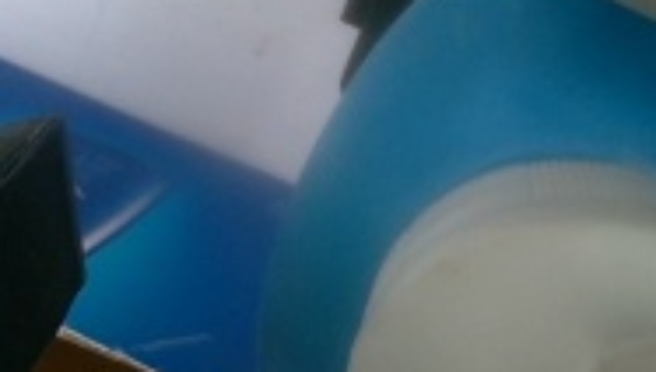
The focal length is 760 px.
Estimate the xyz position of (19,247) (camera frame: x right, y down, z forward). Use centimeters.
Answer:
(-3.4, 0.6, 8.5)

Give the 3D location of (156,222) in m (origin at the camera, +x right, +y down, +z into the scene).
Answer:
(-0.064, 0.013, 0.290)

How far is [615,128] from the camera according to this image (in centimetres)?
7.4

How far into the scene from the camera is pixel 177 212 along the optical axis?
30.3cm

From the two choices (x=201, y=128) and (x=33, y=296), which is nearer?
(x=33, y=296)

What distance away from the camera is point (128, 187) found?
30.4 centimetres

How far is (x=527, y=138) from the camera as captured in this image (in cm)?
7.3

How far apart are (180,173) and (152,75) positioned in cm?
5.9

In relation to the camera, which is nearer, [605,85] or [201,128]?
[605,85]

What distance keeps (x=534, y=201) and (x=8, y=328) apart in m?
0.058

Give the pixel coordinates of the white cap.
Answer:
(584, 359)

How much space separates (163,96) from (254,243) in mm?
102

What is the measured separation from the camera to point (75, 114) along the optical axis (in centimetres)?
34.5

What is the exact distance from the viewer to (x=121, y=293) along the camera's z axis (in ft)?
0.806

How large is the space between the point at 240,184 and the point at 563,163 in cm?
29.0

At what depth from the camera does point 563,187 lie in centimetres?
6.0

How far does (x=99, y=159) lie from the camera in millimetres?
316
